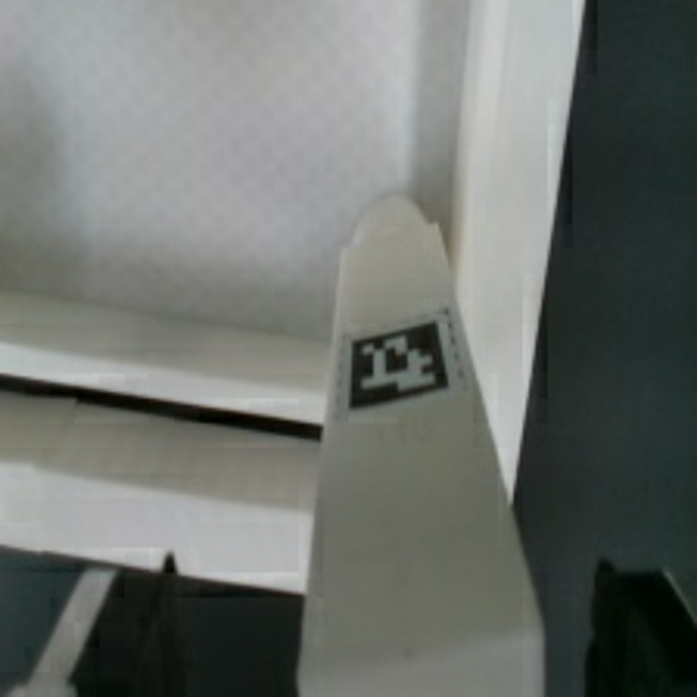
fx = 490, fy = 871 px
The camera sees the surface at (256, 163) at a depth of 18cm.
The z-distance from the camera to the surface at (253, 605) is 23cm.
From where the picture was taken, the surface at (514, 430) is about 17cm away.
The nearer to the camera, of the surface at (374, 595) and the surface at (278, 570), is the surface at (374, 595).
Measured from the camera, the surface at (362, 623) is 7cm away.
